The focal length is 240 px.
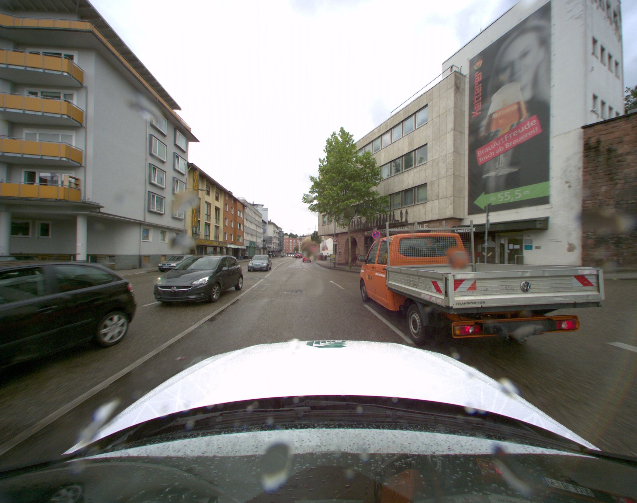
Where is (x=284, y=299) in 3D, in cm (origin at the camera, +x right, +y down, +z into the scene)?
(-123, 159, 772)

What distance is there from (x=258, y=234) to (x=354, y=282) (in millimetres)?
68437

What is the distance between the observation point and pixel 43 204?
16470mm

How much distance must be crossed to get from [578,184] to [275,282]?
16.8 meters

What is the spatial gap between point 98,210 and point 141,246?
5.52 meters

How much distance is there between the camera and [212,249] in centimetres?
4362

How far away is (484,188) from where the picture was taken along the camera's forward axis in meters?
16.9

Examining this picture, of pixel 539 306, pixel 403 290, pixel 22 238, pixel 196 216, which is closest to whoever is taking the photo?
pixel 539 306

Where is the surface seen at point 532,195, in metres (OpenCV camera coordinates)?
(12.65, -3.23, 14.37)

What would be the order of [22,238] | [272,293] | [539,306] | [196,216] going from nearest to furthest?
[539,306] → [272,293] → [22,238] → [196,216]

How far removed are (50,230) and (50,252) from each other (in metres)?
4.22

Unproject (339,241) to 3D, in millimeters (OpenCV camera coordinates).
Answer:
(2301, -1137, 33462)

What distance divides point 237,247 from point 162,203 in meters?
25.8

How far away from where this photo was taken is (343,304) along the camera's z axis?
6.90m

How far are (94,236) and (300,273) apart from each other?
60.3 feet

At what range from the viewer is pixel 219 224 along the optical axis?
42578 millimetres

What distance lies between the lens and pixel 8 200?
15.0 meters

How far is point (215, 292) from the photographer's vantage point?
24.8 feet

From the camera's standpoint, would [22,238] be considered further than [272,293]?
Yes

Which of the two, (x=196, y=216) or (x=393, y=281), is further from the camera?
(x=196, y=216)

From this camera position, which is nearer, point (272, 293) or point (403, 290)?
point (403, 290)

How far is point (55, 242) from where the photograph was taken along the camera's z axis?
20211mm

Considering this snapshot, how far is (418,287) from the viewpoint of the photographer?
11.7 feet
